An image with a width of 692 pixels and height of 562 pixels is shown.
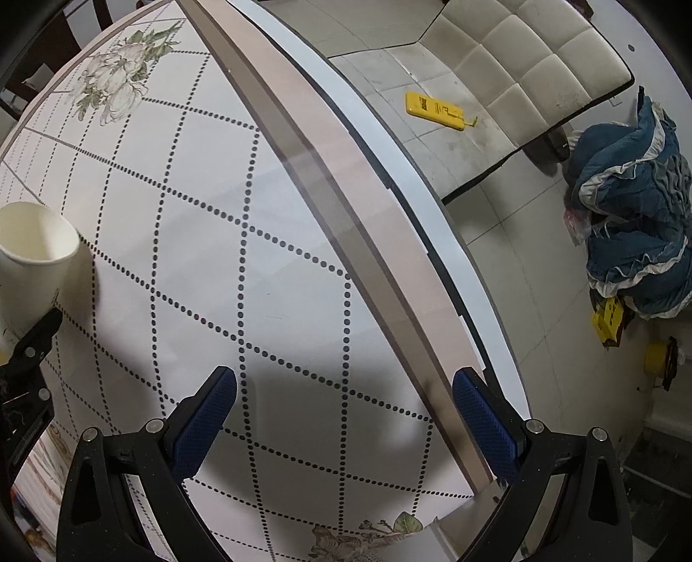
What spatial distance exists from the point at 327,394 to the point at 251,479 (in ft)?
0.28

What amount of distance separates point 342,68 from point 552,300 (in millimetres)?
1340

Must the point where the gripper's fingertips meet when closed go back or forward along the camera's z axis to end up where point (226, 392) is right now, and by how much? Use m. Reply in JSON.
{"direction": "back", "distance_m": 0.031}

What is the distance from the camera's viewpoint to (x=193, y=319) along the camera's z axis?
136 mm

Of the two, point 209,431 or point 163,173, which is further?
point 163,173

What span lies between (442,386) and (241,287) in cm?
13.7

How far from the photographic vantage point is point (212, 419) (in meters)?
0.08

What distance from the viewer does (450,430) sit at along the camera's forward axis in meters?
0.16

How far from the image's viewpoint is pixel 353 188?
14.6 cm

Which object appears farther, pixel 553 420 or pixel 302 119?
pixel 553 420

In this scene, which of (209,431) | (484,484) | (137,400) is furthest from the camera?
(484,484)

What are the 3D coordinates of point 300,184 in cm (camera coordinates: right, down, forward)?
(-2.5, -6.2, 14.3)

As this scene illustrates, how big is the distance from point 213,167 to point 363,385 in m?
0.16

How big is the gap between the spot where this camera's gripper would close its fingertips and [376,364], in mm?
28

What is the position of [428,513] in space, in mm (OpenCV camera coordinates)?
(71, 186, 157)

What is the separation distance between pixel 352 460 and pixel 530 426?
0.402ft

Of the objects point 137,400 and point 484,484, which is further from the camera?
point 484,484

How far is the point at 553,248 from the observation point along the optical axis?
3.423 feet

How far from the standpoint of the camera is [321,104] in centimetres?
14.2

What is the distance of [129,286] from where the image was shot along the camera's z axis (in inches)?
5.07

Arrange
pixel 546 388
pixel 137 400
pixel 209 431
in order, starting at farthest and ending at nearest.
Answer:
1. pixel 546 388
2. pixel 137 400
3. pixel 209 431

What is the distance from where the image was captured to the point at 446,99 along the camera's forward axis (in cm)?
47.8

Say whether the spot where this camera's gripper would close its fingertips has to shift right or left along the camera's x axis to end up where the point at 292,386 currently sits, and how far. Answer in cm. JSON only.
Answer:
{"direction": "left", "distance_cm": 3.1}

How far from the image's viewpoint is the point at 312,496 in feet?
0.48

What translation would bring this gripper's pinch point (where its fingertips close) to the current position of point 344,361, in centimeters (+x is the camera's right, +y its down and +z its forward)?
(-0.1, 0.3, 1.8)

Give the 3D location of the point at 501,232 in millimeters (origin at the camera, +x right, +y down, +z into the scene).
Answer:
(690, -259, 991)

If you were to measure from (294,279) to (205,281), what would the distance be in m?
0.05
